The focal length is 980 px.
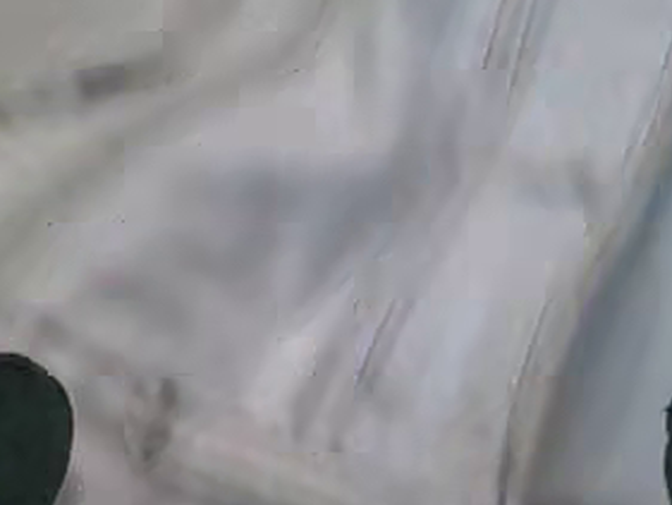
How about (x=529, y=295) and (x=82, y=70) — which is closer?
(x=529, y=295)

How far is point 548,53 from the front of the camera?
17.7 cm

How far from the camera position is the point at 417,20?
18.8 cm

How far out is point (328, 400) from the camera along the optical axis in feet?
0.465

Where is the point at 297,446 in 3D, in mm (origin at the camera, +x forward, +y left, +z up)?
(137, 5, -28)

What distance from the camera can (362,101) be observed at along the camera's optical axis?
7.04 inches

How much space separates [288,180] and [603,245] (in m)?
0.054

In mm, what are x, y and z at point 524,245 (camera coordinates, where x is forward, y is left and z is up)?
(154, -30, 1)

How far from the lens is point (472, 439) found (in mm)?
135

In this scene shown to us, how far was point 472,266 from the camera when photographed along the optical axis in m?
0.154

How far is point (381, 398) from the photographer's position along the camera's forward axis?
14.1cm

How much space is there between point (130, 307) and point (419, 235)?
1.91 inches

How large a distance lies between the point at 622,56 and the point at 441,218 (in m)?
0.046

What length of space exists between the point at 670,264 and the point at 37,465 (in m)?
0.103

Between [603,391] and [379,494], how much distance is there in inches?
1.40

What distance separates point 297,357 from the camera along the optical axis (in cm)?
14.8

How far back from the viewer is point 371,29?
19.0 centimetres

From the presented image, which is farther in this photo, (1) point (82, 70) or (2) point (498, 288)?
(1) point (82, 70)

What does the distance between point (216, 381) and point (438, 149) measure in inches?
2.23

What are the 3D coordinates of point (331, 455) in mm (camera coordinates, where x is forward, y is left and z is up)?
(136, 0, -29)
